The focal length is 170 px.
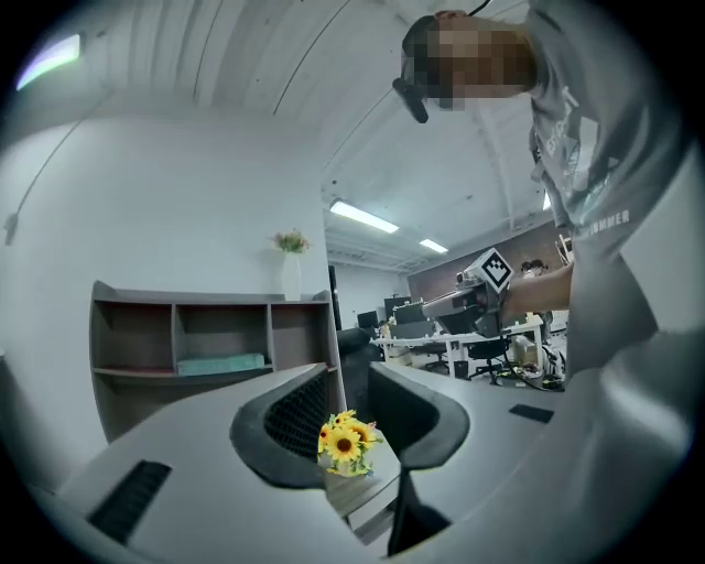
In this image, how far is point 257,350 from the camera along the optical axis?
514 millimetres

